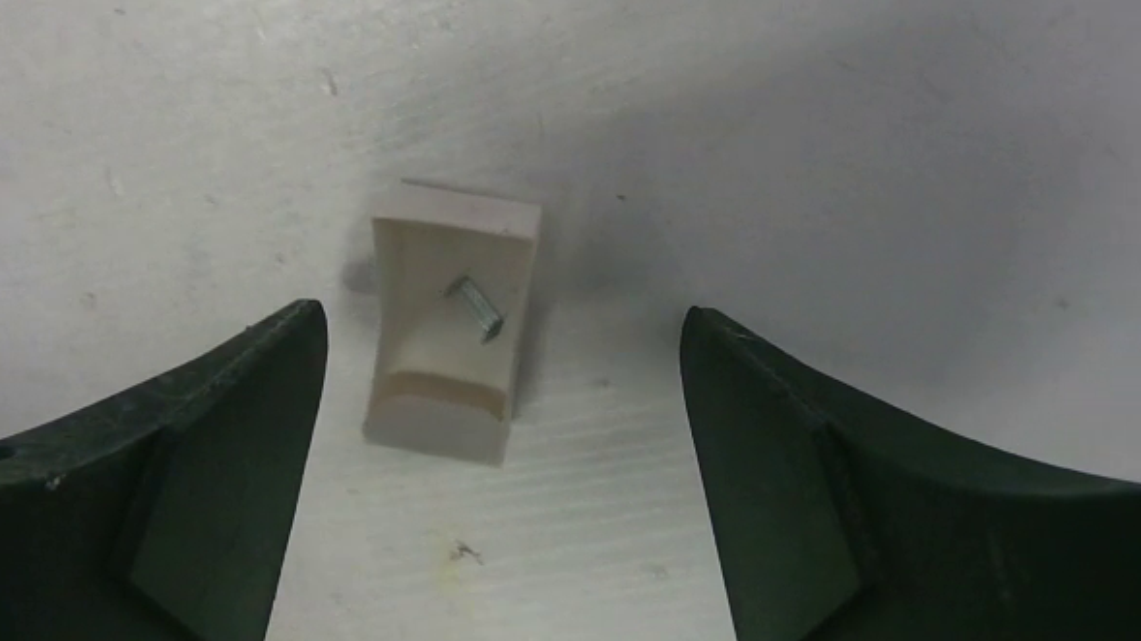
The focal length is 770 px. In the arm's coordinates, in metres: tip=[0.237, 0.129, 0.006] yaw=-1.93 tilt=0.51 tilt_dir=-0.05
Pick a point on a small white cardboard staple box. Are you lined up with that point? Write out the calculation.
Small white cardboard staple box: pixel (446, 374)
Where the gripper would land: (505, 312)
Offset right in the image ≈ -0.013 m
Offset up in the image ≈ -0.017 m
Image right, in the arm's axes = (cos(yaw), sin(yaw)) = (cos(-1.93), sin(-1.93)) = (-0.352, -0.936)
Image up, in the arm's axes = (-sin(yaw), cos(yaw)) = (0.936, -0.352)
Move = offset right × image right + offset up × image up = -0.013 × (-0.352, -0.936) + (-0.017) × (0.936, -0.352) = (-0.011, 0.018) m
Goal = tip + move = (0.237, 0.129) + (-0.011, 0.018) = (0.226, 0.147) m
Length of the move = √((-0.011)² + 0.018²) = 0.021 m
Lined up (within 0.02 m)? 0.021 ≥ 0.02, so no
